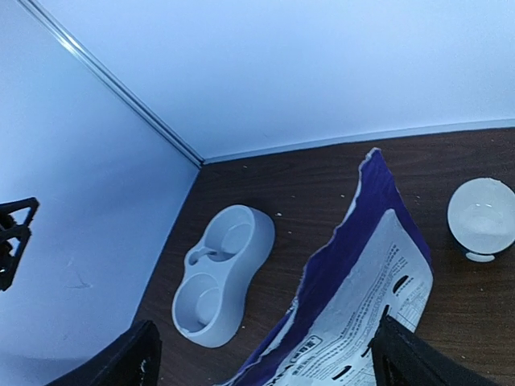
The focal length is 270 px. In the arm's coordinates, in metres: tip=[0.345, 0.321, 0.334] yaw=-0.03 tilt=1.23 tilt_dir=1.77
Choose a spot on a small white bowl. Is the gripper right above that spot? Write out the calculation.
Small white bowl: pixel (481, 205)
Where the gripper would land: (352, 358)
Error right in the picture: about 0.188 m
Error up in the picture: about 0.166 m
Picture right, in the arm's axes = (cos(yaw), sin(yaw)) = (cos(-0.03), sin(-0.03)) = (1.000, -0.030)
Picture up, in the arm's axes = (-sin(yaw), cos(yaw)) = (0.030, 1.000)
Move = error right * picture right + error up * picture up = 0.188 * (1.000, -0.030) + 0.166 * (0.030, 1.000) = (0.193, 0.160) m
Goal = tip + move = (0.345, 0.321) + (0.193, 0.160) = (0.538, 0.481) m
Length of the move = sqrt(0.193^2 + 0.160^2) = 0.251 m
Lined up (within 0.02 m)? 0.251 >= 0.02, so no
